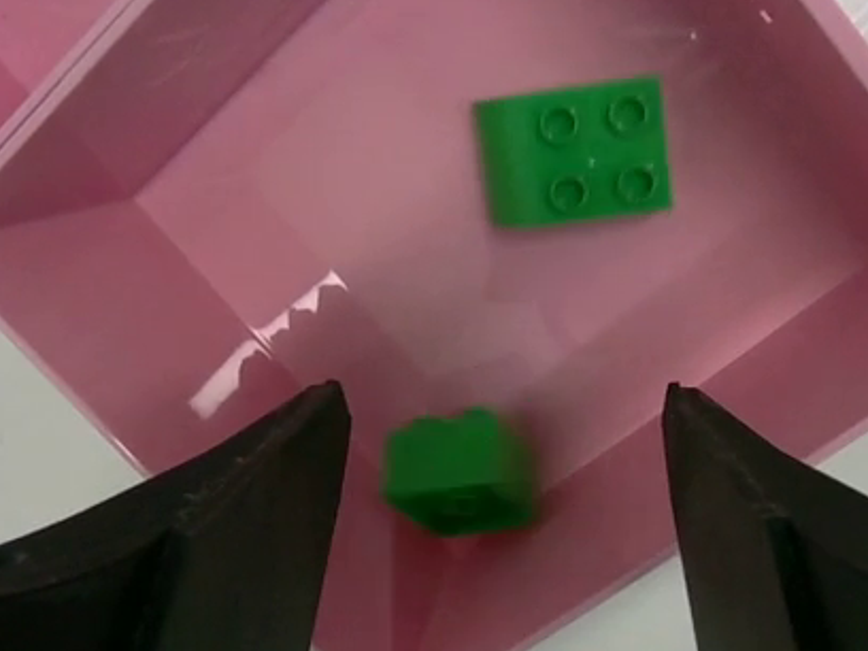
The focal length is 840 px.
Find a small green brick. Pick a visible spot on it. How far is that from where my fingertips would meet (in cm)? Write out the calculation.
Where the fingertips would meet: at (502, 405), depth: about 14.9 cm
Small green brick: at (458, 471), depth: about 21.3 cm
Ahead = object depth - fingertip depth = 21.3 - 14.9 = 6.4 cm
Right of the fingertips: about -1.4 cm
Down from the fingertips: about 2.5 cm
Straight-line distance = sqrt(ahead^2 + right^2 + down^2) = sqrt(6.4^2 + (-1.4)^2 + 2.5^2) = 7.0 cm
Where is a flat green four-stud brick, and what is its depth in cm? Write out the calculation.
Pixel: (577, 152)
Edge pixels: (566, 88), (583, 221)
Size in pixels = sqrt((583 - 566)^2 + (221 - 88)^2) = 134 px
Physical size: about 3.2 cm
Depth = focal length * physical size / size in pixels = 840 * 3.2 / 134 = 20.1 cm
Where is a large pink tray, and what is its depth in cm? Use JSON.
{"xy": [384, 109], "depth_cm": 21.9}
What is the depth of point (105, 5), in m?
0.22
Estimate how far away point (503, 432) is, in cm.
22.2
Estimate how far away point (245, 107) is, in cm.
22.4
